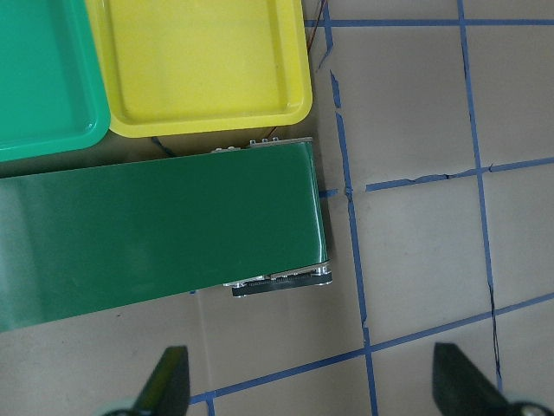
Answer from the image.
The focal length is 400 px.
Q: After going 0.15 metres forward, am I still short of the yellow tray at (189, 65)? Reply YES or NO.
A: YES.
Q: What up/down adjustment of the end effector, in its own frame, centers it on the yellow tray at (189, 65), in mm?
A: up 206
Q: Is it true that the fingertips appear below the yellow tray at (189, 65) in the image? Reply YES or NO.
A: YES.
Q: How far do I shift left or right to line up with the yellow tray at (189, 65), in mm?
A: left 127
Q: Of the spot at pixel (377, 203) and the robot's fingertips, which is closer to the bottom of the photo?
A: The robot's fingertips.
